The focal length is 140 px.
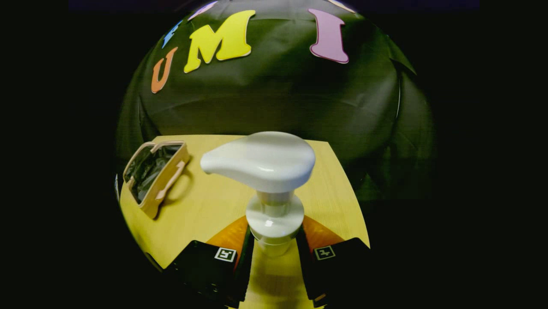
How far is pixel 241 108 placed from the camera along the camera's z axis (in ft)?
1.768

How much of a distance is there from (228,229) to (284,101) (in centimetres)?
53.9

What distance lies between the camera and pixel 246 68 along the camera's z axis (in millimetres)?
410

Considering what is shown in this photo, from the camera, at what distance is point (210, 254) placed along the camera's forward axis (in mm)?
69

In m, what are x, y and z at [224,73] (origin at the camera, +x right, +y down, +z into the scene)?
(-0.186, -0.428, 0.423)

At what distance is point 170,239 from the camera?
0.704 ft

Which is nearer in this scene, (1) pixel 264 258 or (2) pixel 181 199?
(1) pixel 264 258

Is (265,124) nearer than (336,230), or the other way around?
(336,230)

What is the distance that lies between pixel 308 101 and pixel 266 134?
51.0cm

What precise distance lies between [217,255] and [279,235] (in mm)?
51

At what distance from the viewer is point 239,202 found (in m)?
0.315

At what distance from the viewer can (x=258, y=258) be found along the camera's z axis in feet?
0.686

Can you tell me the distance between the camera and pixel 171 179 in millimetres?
322

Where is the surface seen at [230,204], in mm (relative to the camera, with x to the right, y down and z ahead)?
(-96, 98, 309)

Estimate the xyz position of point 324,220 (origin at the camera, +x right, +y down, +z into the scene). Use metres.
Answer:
(0.120, 0.135, 0.280)

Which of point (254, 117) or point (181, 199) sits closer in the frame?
point (181, 199)

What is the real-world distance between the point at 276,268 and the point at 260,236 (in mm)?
168

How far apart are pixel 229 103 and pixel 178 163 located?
0.350 meters

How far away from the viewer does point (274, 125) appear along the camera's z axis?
0.585 m

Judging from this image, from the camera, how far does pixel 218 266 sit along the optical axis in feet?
0.189

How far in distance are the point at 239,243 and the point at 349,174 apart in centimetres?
82.0

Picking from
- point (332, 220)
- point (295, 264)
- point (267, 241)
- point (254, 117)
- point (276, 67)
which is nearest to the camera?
point (267, 241)

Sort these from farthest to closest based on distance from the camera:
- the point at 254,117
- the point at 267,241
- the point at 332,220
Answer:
the point at 254,117
the point at 332,220
the point at 267,241
